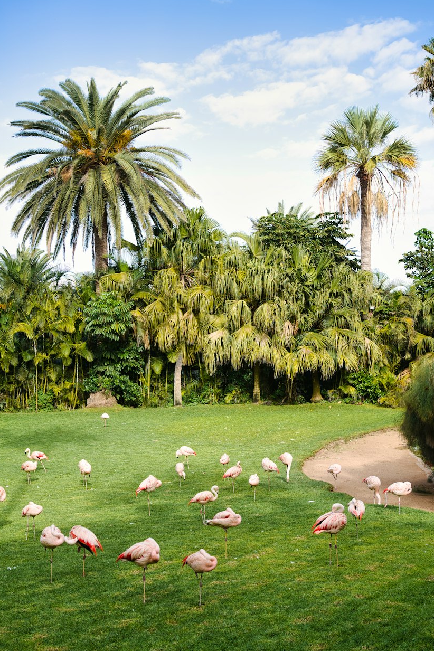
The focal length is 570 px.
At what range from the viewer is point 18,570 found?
256 inches

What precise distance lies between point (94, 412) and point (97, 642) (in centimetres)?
1875

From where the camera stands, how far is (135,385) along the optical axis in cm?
2518

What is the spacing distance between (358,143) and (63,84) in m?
13.2

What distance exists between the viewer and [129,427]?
19.4 m

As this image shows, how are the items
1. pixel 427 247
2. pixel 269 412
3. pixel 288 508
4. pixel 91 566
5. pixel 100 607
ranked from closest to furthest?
pixel 100 607, pixel 91 566, pixel 288 508, pixel 269 412, pixel 427 247

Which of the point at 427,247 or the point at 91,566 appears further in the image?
the point at 427,247

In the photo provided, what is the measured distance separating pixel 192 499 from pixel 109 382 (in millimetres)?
16576

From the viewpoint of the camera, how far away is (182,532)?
8014 millimetres

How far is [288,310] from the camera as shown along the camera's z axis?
78.8 feet

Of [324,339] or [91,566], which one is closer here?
[91,566]

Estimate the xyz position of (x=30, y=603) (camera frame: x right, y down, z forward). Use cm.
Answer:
(-185, 276, 558)

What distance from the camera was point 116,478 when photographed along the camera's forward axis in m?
11.9

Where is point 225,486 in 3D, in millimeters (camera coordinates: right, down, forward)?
(169, 3142, 11032)

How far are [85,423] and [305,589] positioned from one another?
50.0 ft

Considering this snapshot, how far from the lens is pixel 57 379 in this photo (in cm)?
2472

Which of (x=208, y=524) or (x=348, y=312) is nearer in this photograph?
(x=208, y=524)

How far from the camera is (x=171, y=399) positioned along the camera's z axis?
25.9m

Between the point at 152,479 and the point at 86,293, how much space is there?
17.2 m

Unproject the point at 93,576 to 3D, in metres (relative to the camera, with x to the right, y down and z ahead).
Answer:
(-1.38, 2.81, 6.29)

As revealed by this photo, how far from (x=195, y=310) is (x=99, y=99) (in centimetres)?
972

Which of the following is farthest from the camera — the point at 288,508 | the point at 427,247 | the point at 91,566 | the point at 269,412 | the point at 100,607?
the point at 427,247

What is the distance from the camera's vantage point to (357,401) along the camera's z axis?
24565 mm
